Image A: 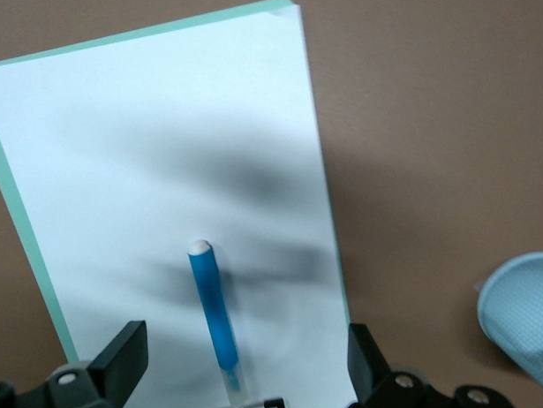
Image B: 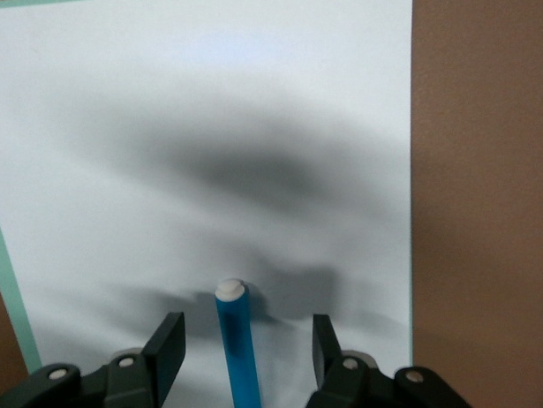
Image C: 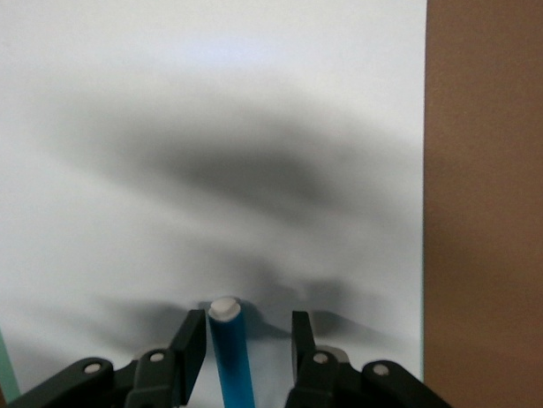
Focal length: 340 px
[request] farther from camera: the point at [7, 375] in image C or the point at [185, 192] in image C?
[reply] point at [7, 375] in image C
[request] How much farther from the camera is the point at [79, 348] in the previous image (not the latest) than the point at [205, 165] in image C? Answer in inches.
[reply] 1.7
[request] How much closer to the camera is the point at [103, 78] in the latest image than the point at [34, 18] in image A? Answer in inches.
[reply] 2.8
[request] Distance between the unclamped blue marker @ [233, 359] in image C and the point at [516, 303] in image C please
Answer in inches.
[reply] 5.5
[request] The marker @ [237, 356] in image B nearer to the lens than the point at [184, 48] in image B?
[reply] no
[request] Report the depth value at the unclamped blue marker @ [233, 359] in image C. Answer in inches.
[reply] 6.2
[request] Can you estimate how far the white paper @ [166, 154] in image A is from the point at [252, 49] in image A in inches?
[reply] 3.5
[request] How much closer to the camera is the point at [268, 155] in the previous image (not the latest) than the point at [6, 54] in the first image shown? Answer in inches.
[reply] 2.1
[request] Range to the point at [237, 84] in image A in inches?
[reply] 8.7
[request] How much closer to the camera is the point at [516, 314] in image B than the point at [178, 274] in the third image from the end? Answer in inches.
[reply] 2.5
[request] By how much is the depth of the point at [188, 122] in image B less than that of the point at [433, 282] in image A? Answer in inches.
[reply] 3.5
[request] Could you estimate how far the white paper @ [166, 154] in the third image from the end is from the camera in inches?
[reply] 9.1
